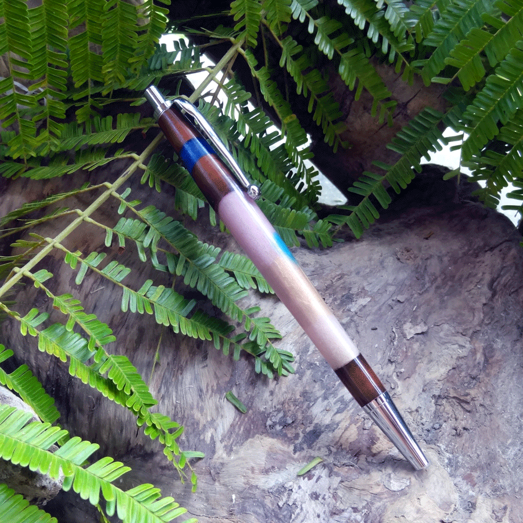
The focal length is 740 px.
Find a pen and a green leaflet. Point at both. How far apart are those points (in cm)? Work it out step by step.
Pen: at (276, 262), depth ≈ 21.5 cm
Green leaflet: at (397, 172), depth ≈ 24.6 cm
Difference in the image plane ≈ 5.1 cm
Depth difference = 24.6 − 21.5 = 3.1 cm
Distance = √(difference in the image plane² + depth difference²) = √(5.1² + 3.1²) = 6.0 cm
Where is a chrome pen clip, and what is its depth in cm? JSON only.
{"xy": [218, 144], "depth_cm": 22.4}
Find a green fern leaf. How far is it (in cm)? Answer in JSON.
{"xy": [285, 118], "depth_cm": 24.5}
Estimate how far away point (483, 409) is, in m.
0.22
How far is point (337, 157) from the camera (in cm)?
29.1
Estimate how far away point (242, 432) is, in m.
0.23
